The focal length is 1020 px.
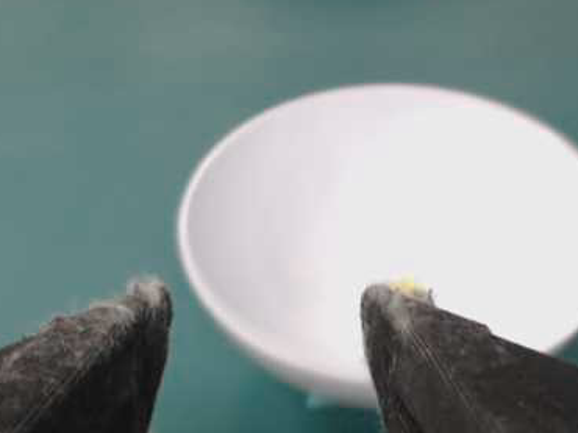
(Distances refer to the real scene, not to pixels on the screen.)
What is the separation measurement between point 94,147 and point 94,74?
67 mm

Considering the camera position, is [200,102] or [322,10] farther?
[322,10]

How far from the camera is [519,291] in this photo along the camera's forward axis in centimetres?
38.9

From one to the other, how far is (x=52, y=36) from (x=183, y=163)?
14.7 cm

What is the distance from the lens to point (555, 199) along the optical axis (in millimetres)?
389

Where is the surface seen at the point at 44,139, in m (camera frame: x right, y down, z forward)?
(-0.122, -0.038, 0.510)

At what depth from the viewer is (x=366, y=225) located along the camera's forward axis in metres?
0.426

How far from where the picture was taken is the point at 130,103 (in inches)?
20.98

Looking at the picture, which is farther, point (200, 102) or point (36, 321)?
point (200, 102)

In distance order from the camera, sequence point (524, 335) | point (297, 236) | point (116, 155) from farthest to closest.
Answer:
point (116, 155)
point (297, 236)
point (524, 335)

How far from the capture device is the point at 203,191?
370 millimetres

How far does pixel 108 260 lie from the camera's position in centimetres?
44.2

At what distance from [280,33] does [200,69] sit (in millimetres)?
56

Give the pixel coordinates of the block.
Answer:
(411, 288)

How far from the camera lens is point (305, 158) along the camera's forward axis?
42.1 cm

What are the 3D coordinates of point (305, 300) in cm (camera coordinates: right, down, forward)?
(0.6, 3.3, 39.4)

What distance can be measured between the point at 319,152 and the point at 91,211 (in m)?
0.115

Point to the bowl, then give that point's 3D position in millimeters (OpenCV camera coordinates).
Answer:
(399,219), at (47, 1, 432)

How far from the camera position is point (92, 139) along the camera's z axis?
510mm
